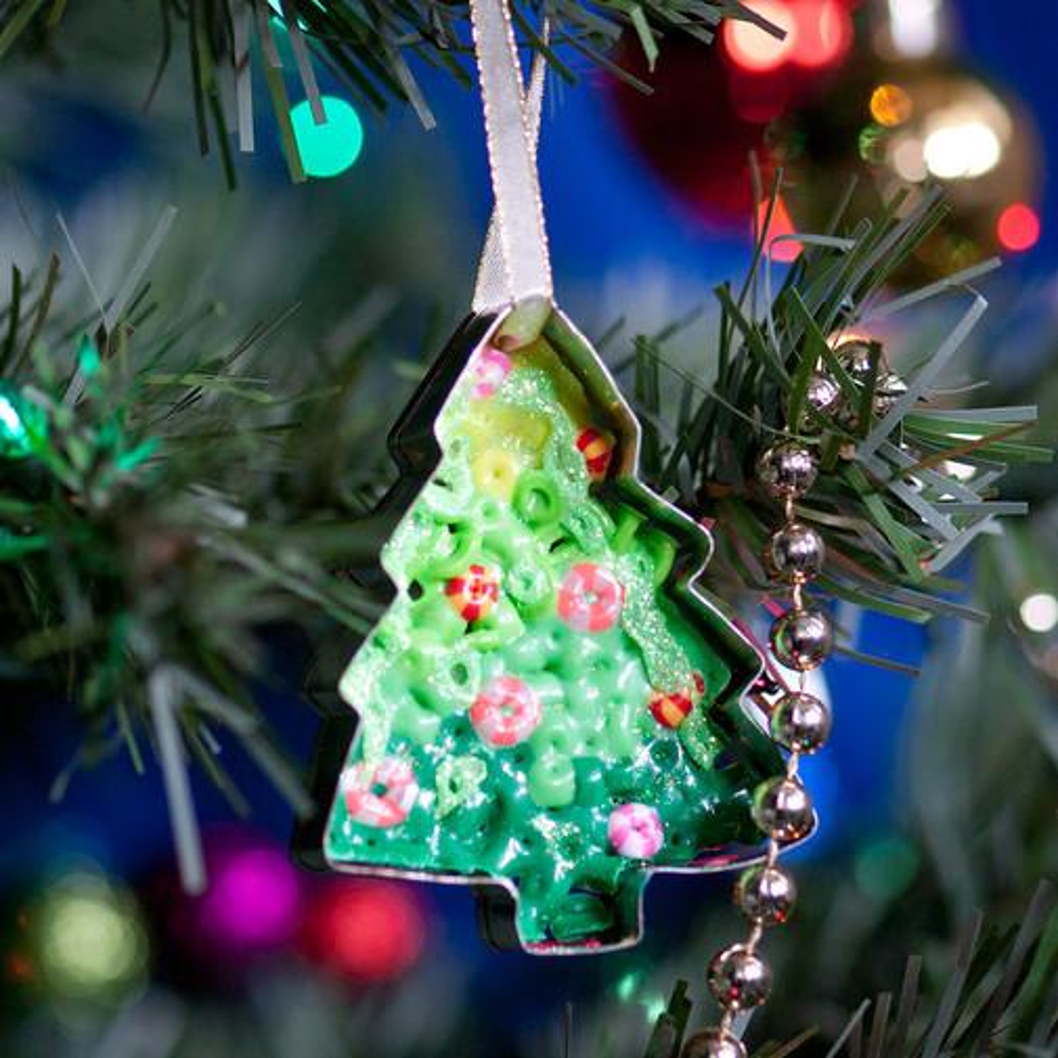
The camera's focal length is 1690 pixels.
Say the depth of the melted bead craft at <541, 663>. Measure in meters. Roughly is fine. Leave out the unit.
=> 0.24
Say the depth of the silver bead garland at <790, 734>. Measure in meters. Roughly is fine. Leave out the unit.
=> 0.24
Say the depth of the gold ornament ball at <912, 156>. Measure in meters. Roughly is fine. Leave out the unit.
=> 0.33
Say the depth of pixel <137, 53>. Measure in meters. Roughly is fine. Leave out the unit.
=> 0.30
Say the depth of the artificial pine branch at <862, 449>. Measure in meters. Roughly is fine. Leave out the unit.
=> 0.24
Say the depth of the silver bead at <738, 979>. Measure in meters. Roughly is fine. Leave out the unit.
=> 0.23
